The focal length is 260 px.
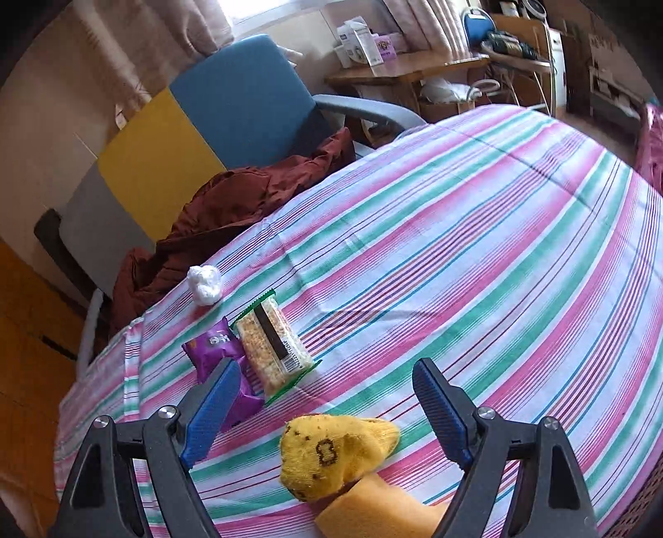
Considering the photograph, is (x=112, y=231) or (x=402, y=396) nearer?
(x=402, y=396)

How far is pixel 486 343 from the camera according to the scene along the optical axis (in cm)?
16.4

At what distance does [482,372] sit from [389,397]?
0.241 feet

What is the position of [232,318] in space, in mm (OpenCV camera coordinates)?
(-110, 35, 284)

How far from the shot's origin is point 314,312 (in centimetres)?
24.4

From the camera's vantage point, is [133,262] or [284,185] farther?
[133,262]

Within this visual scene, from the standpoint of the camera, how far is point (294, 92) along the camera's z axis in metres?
0.65

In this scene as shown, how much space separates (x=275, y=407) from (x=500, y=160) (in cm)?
39.6

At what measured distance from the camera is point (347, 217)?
29.7 centimetres

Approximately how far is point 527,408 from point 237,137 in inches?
35.81

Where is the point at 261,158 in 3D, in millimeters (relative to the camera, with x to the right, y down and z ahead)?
(-212, -433, 747)

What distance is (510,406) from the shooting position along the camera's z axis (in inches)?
5.14

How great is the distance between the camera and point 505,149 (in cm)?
25.7

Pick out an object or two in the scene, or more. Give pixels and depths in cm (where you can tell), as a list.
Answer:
- cluttered wooden shelf (414, 66)
- yellow rolled sock (332, 451): 11.5 cm
- white wad (204, 284): 29.8 cm
- clear wrapper (274, 344)
- purple snack packet (220, 356)
- orange sponge (381, 513)

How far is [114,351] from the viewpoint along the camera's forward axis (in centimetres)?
38.1

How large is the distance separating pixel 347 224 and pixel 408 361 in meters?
0.17

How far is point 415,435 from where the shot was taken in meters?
0.15

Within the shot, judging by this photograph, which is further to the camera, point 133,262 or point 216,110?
point 216,110
